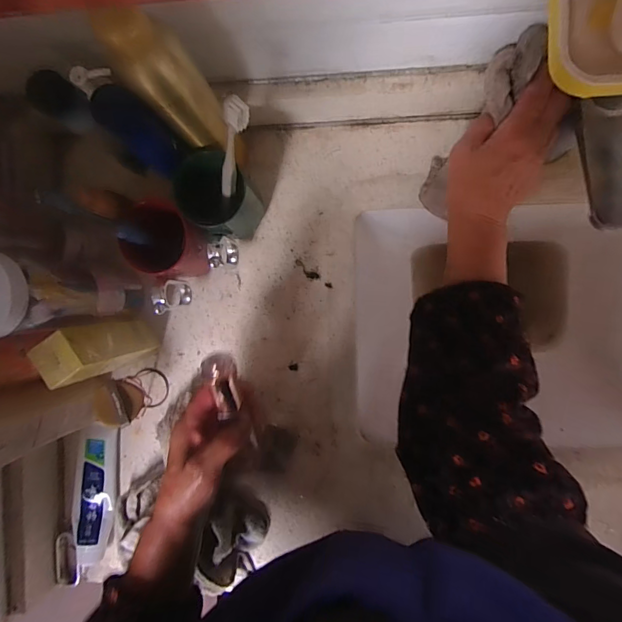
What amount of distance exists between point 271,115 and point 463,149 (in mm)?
210

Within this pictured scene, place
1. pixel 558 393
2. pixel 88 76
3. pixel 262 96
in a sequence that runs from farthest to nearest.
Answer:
pixel 558 393 → pixel 262 96 → pixel 88 76

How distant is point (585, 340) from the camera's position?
0.560m

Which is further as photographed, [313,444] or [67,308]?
[313,444]

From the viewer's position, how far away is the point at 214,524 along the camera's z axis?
1.526 ft

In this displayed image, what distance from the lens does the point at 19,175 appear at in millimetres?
441

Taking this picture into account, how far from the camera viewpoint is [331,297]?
1.547 ft

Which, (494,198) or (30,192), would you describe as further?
(30,192)

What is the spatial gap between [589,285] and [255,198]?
485 mm

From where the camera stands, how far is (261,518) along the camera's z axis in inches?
18.99

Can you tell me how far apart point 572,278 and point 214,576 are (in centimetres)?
62.3

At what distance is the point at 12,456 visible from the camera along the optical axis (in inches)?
14.65

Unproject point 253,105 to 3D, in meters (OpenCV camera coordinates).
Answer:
(-0.062, -0.222, 0.422)

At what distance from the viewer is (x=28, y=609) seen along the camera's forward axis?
0.466 metres

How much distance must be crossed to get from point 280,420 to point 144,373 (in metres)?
0.182

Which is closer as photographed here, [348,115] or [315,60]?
[315,60]

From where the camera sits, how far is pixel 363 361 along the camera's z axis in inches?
21.29

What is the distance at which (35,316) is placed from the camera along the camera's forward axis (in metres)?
0.331

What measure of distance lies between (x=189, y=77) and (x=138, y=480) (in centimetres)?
45.9

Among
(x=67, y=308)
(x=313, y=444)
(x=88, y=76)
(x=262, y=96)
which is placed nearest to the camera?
(x=88, y=76)

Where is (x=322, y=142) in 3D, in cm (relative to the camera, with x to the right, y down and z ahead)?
(1.4, -20.1, 46.5)

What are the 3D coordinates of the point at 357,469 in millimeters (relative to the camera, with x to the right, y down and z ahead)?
(57, 195, 482)

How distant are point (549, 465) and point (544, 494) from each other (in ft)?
0.078
